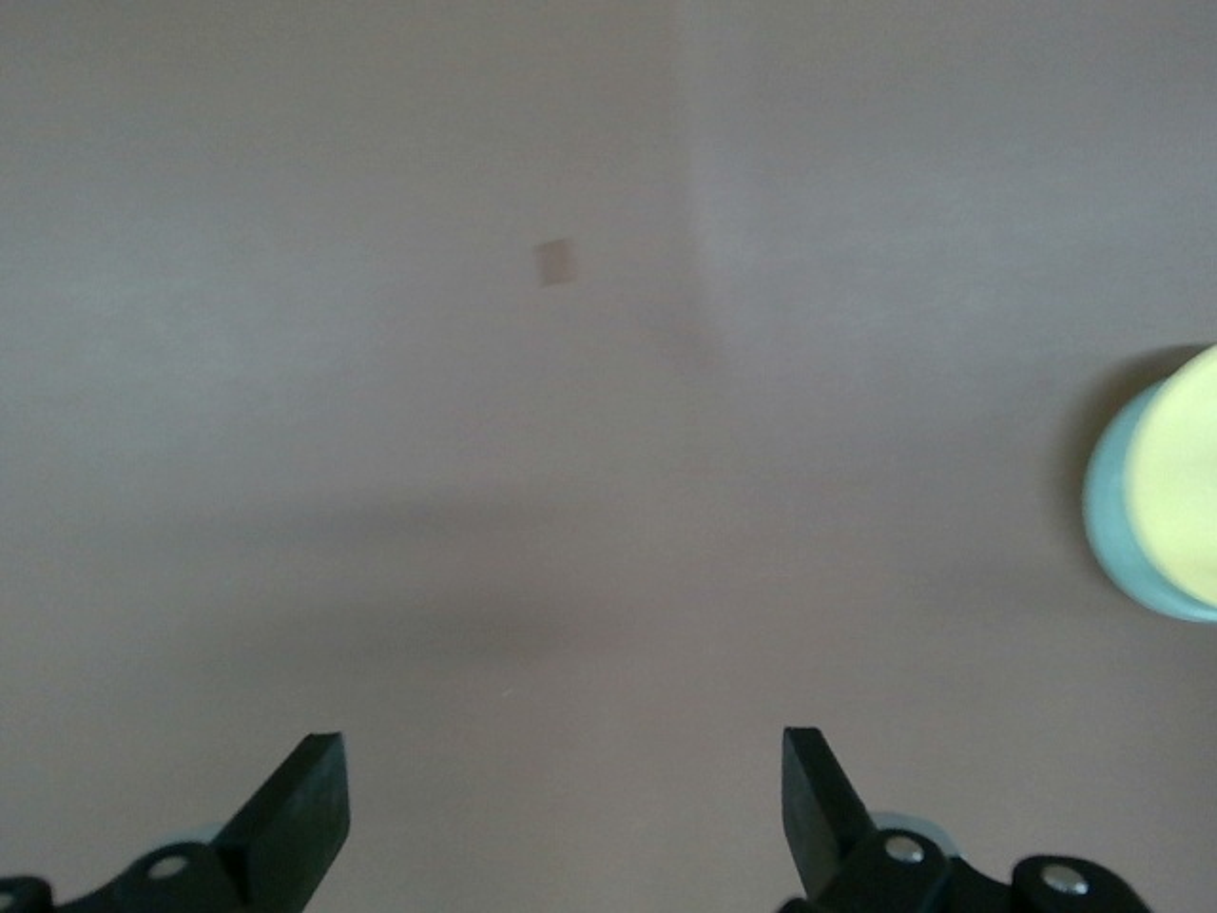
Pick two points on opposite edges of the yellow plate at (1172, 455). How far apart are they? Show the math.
True size ≈ 13.5 cm
Opposite edges: (1171, 377), (1171, 582)
Apparent size = 582 − 377 = 205 px
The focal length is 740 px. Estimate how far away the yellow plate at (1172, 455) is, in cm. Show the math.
Distance from the camera = focal length × true size / apparent size = 740 × 13.5 / 205 = 48.7 cm
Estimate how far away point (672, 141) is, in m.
0.50
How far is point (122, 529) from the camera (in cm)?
56.3
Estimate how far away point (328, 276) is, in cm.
52.8
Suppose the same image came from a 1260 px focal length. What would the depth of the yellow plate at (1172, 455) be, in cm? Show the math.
Distance from the camera = focal length × true size / apparent size = 1260 × 13.5 / 205 = 83.0 cm
